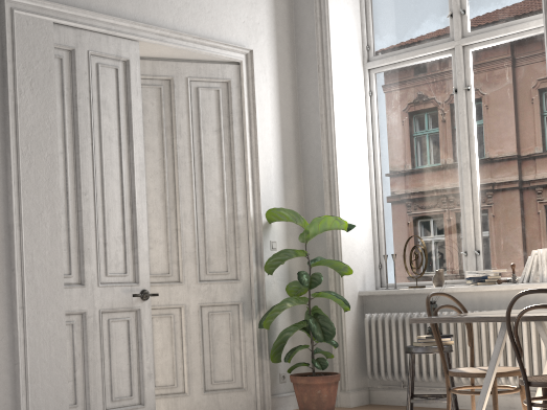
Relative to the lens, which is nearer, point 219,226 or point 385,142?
point 219,226

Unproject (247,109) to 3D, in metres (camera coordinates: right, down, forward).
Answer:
(-0.21, -0.77, 7.52)

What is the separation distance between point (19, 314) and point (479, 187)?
3789mm

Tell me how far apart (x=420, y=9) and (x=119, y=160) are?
2992mm

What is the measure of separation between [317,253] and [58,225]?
262 centimetres

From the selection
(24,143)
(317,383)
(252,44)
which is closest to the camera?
(24,143)

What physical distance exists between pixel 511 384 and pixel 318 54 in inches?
121

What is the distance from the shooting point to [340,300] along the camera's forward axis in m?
7.23

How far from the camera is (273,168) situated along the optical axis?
7.71 m

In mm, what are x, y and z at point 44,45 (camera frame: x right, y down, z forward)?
(-1497, -1046, 6014)

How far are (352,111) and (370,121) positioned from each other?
22cm

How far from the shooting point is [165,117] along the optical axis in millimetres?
7209

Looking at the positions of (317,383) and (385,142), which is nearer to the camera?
(317,383)

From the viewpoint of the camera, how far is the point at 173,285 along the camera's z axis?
7.06 m

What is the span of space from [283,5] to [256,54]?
0.62 meters

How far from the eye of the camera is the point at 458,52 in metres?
7.63

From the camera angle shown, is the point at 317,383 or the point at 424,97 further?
the point at 424,97

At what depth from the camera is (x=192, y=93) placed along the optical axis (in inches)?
289

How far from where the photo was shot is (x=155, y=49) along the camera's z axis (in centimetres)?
699

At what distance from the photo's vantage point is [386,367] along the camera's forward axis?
7548 millimetres

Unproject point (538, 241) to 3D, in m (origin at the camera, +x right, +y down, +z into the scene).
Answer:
(1.97, 0.28, 7.20)

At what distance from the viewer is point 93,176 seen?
6.25m

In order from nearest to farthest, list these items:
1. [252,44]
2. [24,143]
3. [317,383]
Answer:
1. [24,143]
2. [317,383]
3. [252,44]
